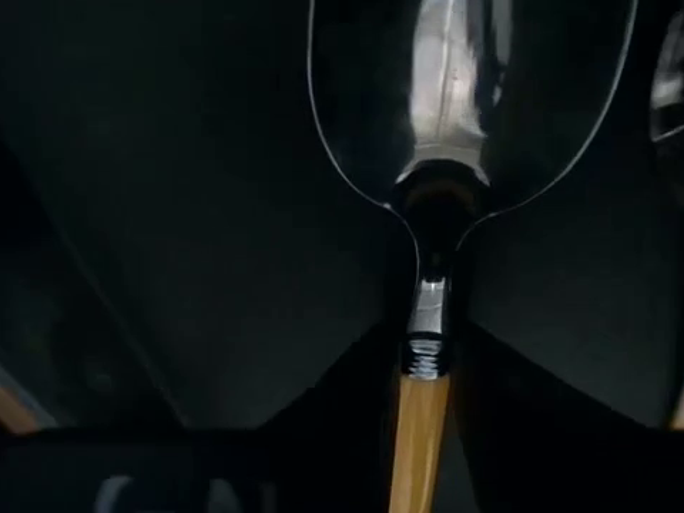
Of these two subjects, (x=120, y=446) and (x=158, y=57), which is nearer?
(x=120, y=446)

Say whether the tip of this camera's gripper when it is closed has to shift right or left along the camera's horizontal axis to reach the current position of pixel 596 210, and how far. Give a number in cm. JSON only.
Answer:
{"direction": "right", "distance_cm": 2.8}

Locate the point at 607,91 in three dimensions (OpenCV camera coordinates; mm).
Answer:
(43, -26, 70)

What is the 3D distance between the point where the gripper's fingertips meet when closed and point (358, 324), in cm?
1.8

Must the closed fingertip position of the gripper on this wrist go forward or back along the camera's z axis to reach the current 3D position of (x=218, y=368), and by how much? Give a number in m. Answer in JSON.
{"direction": "forward", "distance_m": 0.031}

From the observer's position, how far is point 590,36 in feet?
0.215

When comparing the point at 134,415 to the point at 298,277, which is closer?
the point at 298,277

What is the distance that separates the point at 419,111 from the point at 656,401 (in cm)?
10.4

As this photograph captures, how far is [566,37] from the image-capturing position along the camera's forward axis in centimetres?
6.6

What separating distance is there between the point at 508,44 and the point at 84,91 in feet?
0.240

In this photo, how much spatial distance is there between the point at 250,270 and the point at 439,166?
51 millimetres

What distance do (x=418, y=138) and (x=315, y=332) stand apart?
60 mm

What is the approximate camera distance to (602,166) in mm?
78

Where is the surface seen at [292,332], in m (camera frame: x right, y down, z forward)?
(-0.013, 0.020, 0.122)

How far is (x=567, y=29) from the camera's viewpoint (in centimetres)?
6.5

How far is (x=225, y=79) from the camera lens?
8.1 cm

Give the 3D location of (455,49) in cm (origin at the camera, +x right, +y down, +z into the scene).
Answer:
(1.8, -3.2, 7.0)

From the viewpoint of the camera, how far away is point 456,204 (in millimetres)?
86

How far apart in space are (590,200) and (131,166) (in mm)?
89

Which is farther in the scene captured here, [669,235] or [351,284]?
[351,284]

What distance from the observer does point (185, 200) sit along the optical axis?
0.099 metres

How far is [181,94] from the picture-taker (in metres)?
0.084

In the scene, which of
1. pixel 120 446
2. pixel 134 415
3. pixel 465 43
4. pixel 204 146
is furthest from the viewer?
pixel 134 415

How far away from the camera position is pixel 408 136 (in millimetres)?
80

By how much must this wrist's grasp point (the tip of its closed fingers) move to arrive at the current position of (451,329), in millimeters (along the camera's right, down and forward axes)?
(3, -4, -9)

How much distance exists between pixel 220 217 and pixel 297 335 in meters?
0.039

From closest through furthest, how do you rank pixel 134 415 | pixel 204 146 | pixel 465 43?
pixel 465 43, pixel 204 146, pixel 134 415
